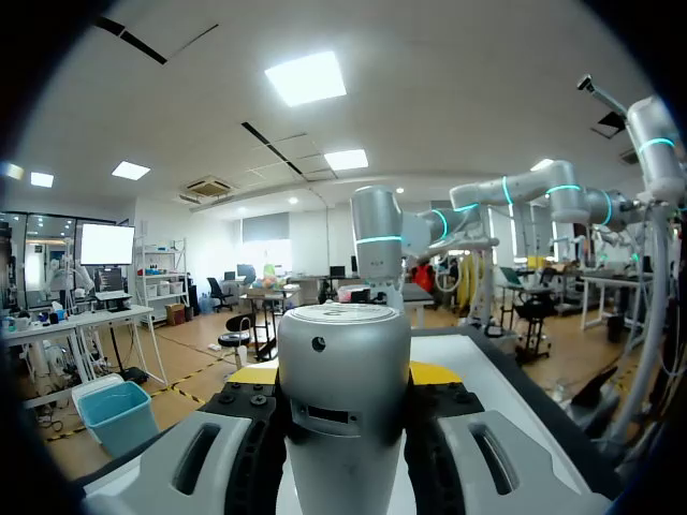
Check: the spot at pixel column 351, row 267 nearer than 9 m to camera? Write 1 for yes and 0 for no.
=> 1
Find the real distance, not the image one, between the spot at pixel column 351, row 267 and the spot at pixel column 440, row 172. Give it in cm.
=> Roughly 270.5 cm in a straight line.
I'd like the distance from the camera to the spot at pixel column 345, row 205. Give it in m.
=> About 4.993 m.
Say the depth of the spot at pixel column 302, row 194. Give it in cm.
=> Approximately 456.5 cm.
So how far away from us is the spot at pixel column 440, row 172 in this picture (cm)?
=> It's roughly 366.8 cm from the lens.
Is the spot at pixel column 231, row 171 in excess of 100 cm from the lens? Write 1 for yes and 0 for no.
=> 1
